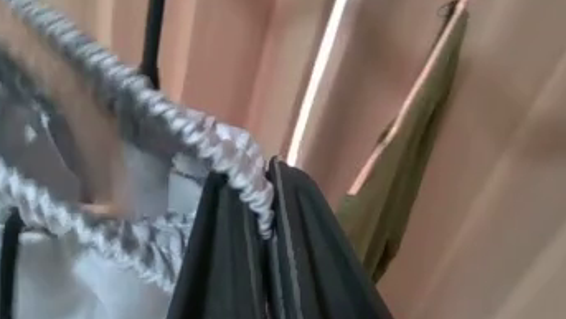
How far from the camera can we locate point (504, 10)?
2.106 ft

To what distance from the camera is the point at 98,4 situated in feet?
2.802

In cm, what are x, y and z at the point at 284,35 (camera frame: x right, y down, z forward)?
(0.0, -16.6, 74.2)

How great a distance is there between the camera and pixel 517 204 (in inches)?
29.71

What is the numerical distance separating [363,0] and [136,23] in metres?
0.377

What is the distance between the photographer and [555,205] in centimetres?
73.6

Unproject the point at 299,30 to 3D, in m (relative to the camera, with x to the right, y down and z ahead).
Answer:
(0.019, -0.170, 0.731)

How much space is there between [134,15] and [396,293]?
0.628 m

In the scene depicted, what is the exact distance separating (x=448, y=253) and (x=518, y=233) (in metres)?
0.105

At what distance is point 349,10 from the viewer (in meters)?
0.702

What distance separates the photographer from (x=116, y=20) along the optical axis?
2.818 feet

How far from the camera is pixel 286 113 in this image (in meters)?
0.806

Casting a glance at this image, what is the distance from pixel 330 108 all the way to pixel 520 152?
0.822 ft

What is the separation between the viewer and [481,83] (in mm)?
692

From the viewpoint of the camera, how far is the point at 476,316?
877 mm

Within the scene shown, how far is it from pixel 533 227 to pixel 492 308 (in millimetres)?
168

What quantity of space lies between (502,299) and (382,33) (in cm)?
44.9

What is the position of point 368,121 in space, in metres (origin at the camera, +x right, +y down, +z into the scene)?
(0.117, -0.052, 0.774)
